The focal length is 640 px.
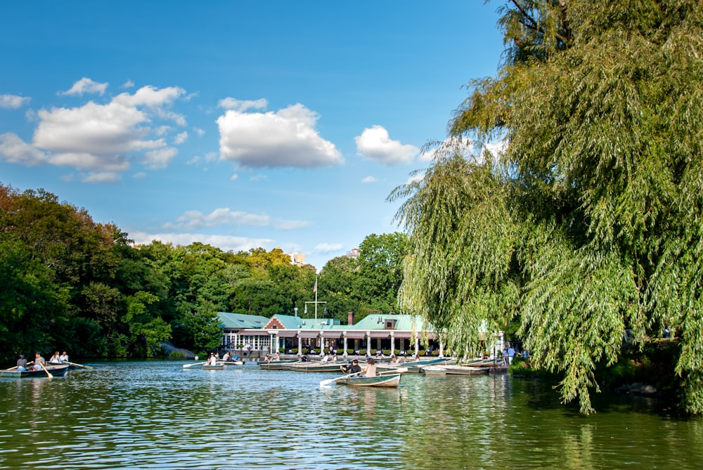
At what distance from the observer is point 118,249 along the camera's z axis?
67625mm

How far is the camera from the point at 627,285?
48.8 ft

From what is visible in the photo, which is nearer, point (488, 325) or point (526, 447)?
point (526, 447)

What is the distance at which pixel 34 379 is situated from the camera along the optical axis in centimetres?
3372

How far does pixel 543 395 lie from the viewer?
25312 millimetres

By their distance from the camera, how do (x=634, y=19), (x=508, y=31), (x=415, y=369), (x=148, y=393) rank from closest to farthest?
(x=634, y=19), (x=508, y=31), (x=148, y=393), (x=415, y=369)

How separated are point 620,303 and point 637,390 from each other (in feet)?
36.7

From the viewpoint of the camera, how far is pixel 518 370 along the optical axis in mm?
38031

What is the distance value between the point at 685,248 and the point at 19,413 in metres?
18.6

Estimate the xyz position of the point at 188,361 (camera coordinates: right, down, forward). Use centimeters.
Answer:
(-1570, 1220, 6169)

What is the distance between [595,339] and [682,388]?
4.14 meters

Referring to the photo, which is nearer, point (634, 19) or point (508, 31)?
point (634, 19)

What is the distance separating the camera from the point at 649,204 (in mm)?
14789

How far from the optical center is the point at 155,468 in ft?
37.3

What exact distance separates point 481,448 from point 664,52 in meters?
10.1

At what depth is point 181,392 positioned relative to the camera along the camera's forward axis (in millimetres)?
27203

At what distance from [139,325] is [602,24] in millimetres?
55446

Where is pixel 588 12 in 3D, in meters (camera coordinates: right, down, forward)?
(6.38, -5.97, 17.20)

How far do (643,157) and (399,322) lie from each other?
179 ft

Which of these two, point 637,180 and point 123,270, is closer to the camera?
point 637,180

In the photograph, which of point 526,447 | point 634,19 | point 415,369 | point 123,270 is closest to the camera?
point 526,447

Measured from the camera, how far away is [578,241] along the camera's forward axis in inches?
653

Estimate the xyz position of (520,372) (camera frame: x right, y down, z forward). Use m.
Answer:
(9.94, 8.10, 37.59)
